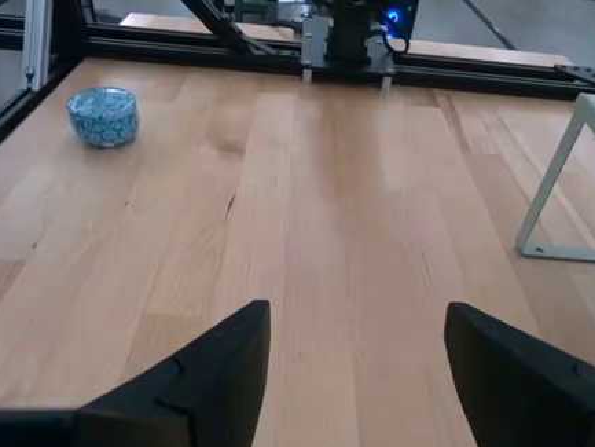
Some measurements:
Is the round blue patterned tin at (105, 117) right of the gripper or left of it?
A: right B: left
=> B: left
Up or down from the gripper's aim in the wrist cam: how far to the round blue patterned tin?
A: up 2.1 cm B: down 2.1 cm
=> A: up 2.1 cm
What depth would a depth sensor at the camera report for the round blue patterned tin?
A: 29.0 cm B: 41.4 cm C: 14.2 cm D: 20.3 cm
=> B: 41.4 cm
